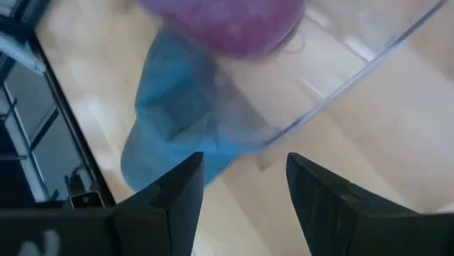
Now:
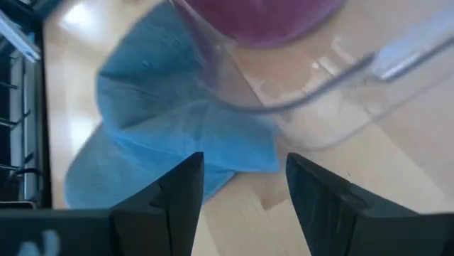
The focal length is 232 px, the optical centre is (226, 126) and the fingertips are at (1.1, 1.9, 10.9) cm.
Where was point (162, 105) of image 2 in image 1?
[185, 117]
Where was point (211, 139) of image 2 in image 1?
[225, 141]
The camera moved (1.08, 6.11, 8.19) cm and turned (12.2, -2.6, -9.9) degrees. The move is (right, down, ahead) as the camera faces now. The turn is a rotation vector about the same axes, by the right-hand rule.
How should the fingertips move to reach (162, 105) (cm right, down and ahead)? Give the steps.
Same point in image 1: (185, 117)
Lens distortion: small
Corrected for the turn = (185, 117) rotated by (-12.2, 2.6, 9.9) degrees = (193, 160)
Parallax in y = 160 - 105 = 55 px
Pixels from centre = 160 - 126 = 34 px
Depth = (focal length * move down - pixels from centre * move ahead) / parallax = (232 * 6.11 - 34 * 8.19) / 55 = (1417.52 - 278.46) / 55 = 1139.06 / 55 = 20.7 cm
Right of the camera = (x - centre x) * depth / focal length = (162 - 226) * 20.7 / 232 = -5.7 cm
Down from the camera = (y - centre y) * depth / focal length = (105 - 126) * 20.7 / 232 = -1.9 cm
From the fingertips = (right, down, depth) - fingertips = (-5.7, -1.9, 20.7) - (1.1, 1.9, 10.9) = (-6.8, -3.8, 9.8) cm
Is that point where the fingertips would close? no
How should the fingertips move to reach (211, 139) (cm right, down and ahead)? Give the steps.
Same point in image 1: (225, 141)
Lens distortion: small
Corrected for the turn = (225, 141) rotated by (-12.2, 2.6, 9.9) degrees = (229, 192)
Parallax in y = 192 - 139 = 53 px
Pixels from centre = 192 - 126 = 66 px
Depth = (focal length * move down - pixels from centre * move ahead) / parallax = (232 * 6.11 - 66 * 8.19) / 53 = (1417.52 - 540.54) / 53 = 876.98 / 53 = 16.5 cm
Right of the camera = (x - centre x) * depth / focal length = (211 - 226) * 16.5 / 232 = -1.1 cm
Down from the camera = (y - centre y) * depth / focal length = (139 - 126) * 16.5 / 232 = 0.9 cm
From the fingertips = (right, down, depth) - fingertips = (-1.1, 0.9, 16.5) - (1.1, 1.9, 10.9) = (-2.2, -1.0, 5.6) cm
Is that point where the fingertips would close? no
